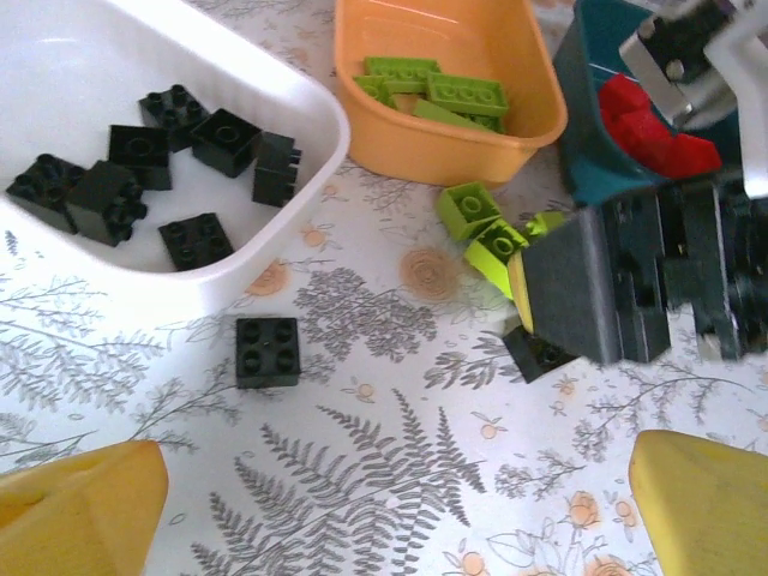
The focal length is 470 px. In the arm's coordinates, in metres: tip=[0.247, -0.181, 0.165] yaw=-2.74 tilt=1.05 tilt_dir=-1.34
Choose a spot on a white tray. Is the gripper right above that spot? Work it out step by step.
White tray: pixel (301, 114)
Spot straight below the gripper: (305, 532)
Gap right in the image: about -0.028 m
Gap up in the image: about 0.223 m
Image right, in the arm's axes = (cos(yaw), sin(yaw)) = (cos(-2.74), sin(-2.74)) = (-0.920, -0.391)
Image up, in the arm's axes = (-sin(yaw), cos(yaw)) = (0.391, -0.920)
Move = gap right * image right + gap up * image up = -0.028 * (-0.920, -0.391) + 0.223 * (0.391, -0.920) = (0.113, -0.194) m
Goal = tip + move = (0.247, -0.181) + (0.113, -0.194) = (0.360, -0.375) m
Distance to move = sqrt(0.113^2 + (-0.194)^2) = 0.225 m
Lined up (within 0.02 m)? 0.225 >= 0.02, so no
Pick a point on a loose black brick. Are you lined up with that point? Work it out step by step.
Loose black brick: pixel (267, 351)
Spot straight below the gripper: (305, 532)
Gap right in the image: about -0.028 m
Gap up in the image: about 0.079 m
Image right, in the arm's axes = (cos(yaw), sin(yaw)) = (cos(-2.74), sin(-2.74)) = (-0.920, -0.391)
Image up, in the arm's axes = (-sin(yaw), cos(yaw)) = (0.391, -0.920)
Move = gap right * image right + gap up * image up = -0.028 * (-0.920, -0.391) + 0.079 * (0.391, -0.920) = (0.057, -0.062) m
Goal = tip + move = (0.247, -0.181) + (0.057, -0.062) = (0.304, -0.243) m
Distance to move = sqrt(0.057^2 + (-0.062)^2) = 0.084 m
Lined up (within 0.02 m)? 0.084 >= 0.02, so no
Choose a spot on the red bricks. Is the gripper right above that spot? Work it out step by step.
Red bricks: pixel (654, 126)
Spot straight below the gripper: (305, 532)
Gap right in the image: about 0.269 m
Gap up in the image: about 0.314 m
Image right, in the arm's axes = (cos(yaw), sin(yaw)) = (cos(-2.74), sin(-2.74)) = (-0.920, -0.391)
Image up, in the arm's axes = (-sin(yaw), cos(yaw)) = (0.391, -0.920)
Move = gap right * image right + gap up * image up = 0.269 * (-0.920, -0.391) + 0.314 * (0.391, -0.920) = (-0.125, -0.394) m
Goal = tip + move = (0.247, -0.181) + (-0.125, -0.394) = (0.122, -0.575) m
Distance to move = sqrt((-0.125)^2 + (-0.394)^2) = 0.413 m
Lined up (within 0.02 m)? 0.413 >= 0.02, so no
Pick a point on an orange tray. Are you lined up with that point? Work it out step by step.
Orange tray: pixel (480, 149)
Spot straight below the gripper: (305, 532)
Gap right in the image: about 0.086 m
Gap up in the image: about 0.215 m
Image right, in the arm's axes = (cos(yaw), sin(yaw)) = (cos(-2.74), sin(-2.74)) = (-0.920, -0.391)
Image up, in the arm's axes = (-sin(yaw), cos(yaw)) = (0.391, -0.920)
Move = gap right * image right + gap up * image up = 0.086 * (-0.920, -0.391) + 0.215 * (0.391, -0.920) = (0.005, -0.231) m
Goal = tip + move = (0.247, -0.181) + (0.005, -0.231) = (0.252, -0.412) m
Distance to move = sqrt(0.005^2 + (-0.231)^2) = 0.231 m
Lined up (within 0.02 m)? 0.231 >= 0.02, so no
